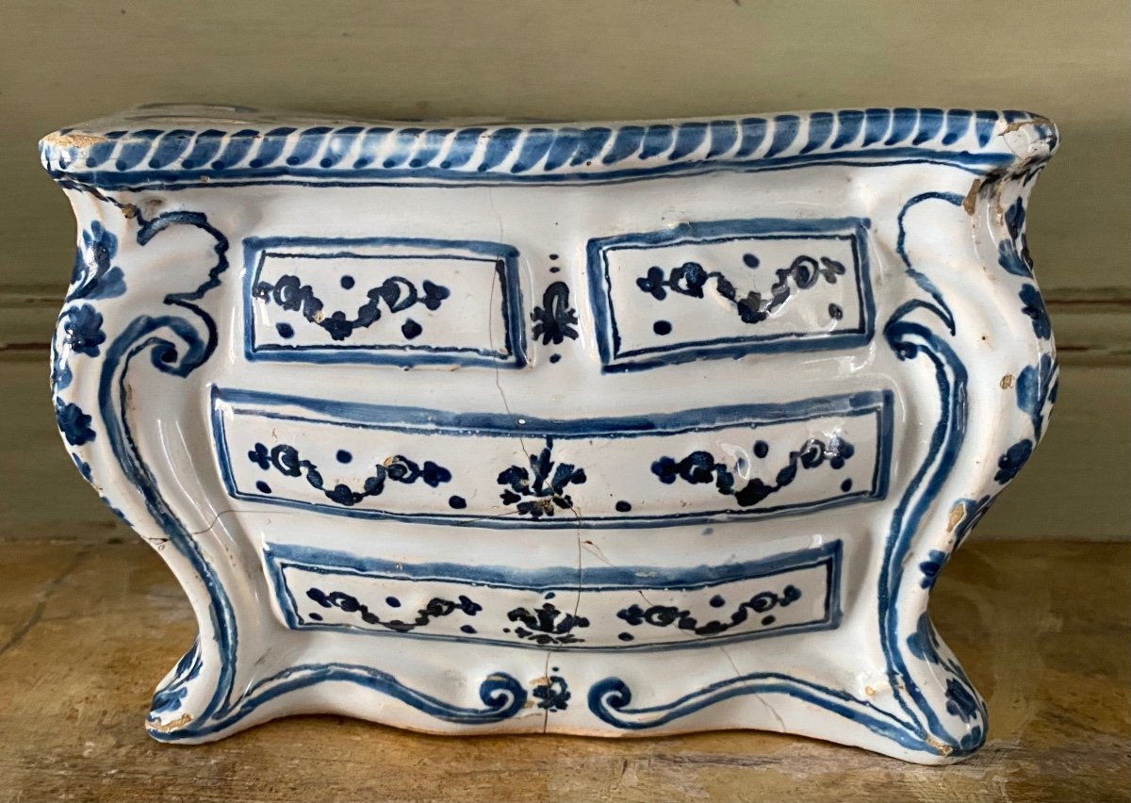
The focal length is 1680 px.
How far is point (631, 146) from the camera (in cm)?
37.5
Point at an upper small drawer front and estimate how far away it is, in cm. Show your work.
Pixel: (730, 289)
Edges: (593, 303), (866, 278)
Span in pixels = √((866 - 593)² + (303 - 278)²) = 274 px
Actual span ≈ 6.3 cm
Depth = focal length · actual span / span in pixels = 1680 · 6.3 / 274 = 38.6 cm
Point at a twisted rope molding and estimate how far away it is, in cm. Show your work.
Pixel: (515, 146)
Edges: (40, 154), (1053, 138)
Span in pixels = √((1053 - 40)² + (154 - 138)²) = 1013 px
Actual span ≈ 22.9 cm
Depth = focal length · actual span / span in pixels = 1680 · 22.9 / 1013 = 38.0 cm
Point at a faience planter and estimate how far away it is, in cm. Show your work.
Pixel: (556, 412)
Edges: (55, 391), (1039, 425)
Span in pixels = √((1039 - 55)² + (425 - 391)²) = 985 px
Actual span ≈ 22.9 cm
Depth = focal length · actual span / span in pixels = 1680 · 22.9 / 985 = 39.1 cm
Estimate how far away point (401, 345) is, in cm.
38.5
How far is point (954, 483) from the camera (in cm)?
39.8
